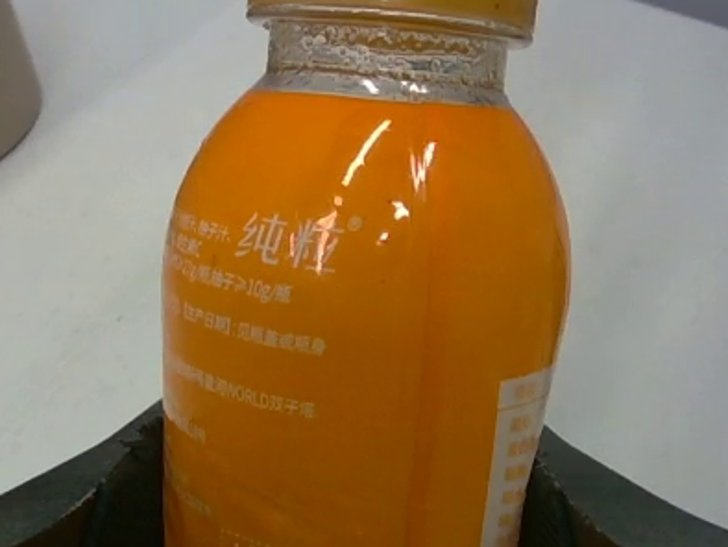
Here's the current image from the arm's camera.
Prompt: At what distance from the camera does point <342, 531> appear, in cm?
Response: 8.9 cm

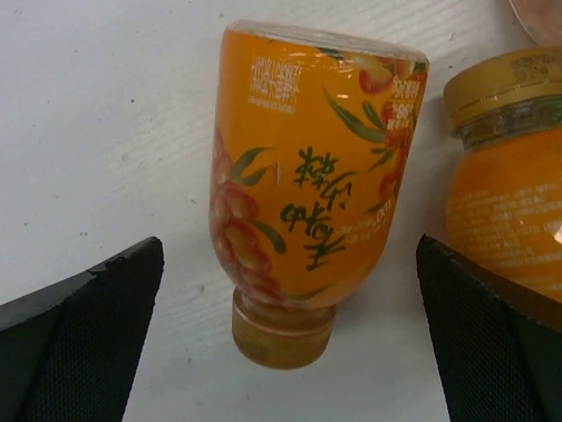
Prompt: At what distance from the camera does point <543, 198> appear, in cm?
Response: 11.8 cm

